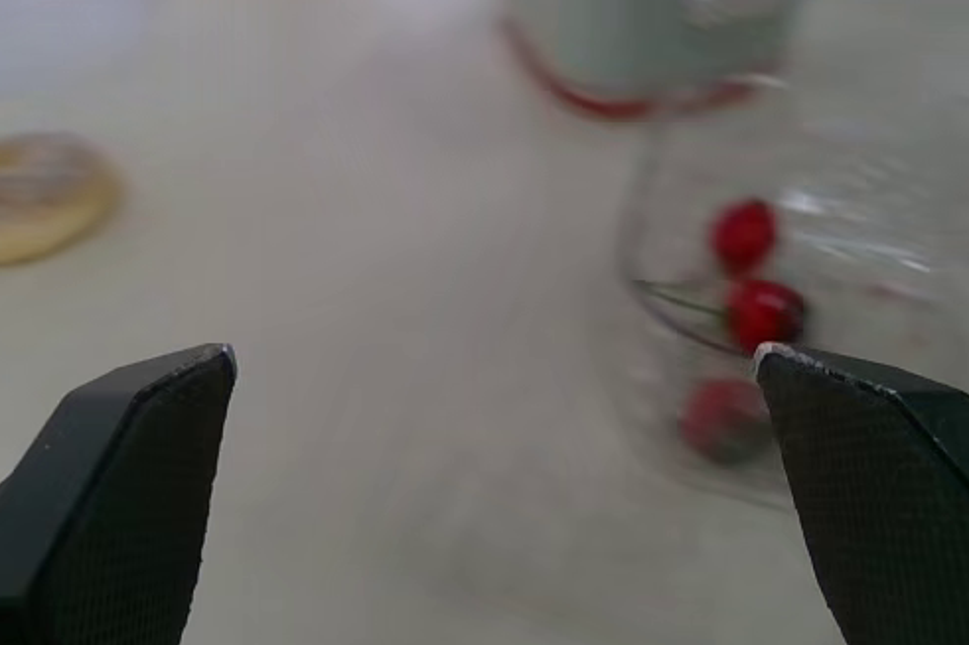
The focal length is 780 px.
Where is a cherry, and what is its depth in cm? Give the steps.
Location: (746, 233)
Opposite edges: (718, 259), (770, 208)
Size in the image = √((770 - 718)² + (259 - 208)²) = 73 px
Real size ≈ 2.9 cm
Distance from the camera = focal length × real size / size in the image = 780 × 2.9 / 73 = 31.0 cm
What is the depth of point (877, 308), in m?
0.31
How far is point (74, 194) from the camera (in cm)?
36.6
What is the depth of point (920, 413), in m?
0.07
